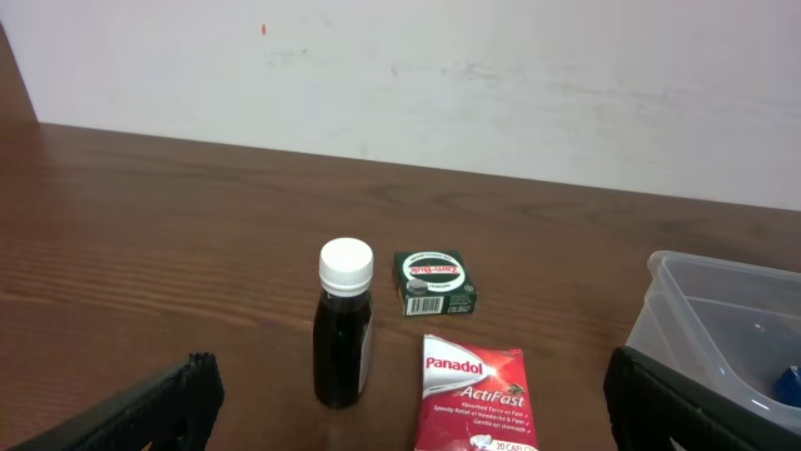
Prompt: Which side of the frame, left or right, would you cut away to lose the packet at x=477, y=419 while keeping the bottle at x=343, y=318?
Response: Right

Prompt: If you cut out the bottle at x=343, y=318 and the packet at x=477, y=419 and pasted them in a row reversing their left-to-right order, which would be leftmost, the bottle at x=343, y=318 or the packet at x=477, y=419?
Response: The packet

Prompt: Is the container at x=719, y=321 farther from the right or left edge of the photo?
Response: Left

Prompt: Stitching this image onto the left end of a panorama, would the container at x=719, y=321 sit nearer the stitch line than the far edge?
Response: Yes

